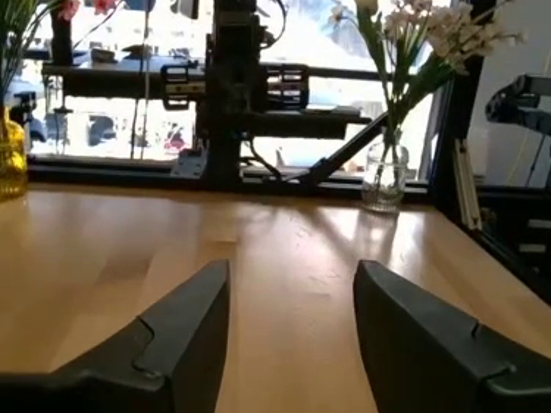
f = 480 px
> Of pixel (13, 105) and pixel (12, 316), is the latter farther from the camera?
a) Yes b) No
b
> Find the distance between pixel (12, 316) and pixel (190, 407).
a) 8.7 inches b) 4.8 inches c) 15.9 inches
c
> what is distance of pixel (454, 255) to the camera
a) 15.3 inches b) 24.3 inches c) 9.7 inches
b
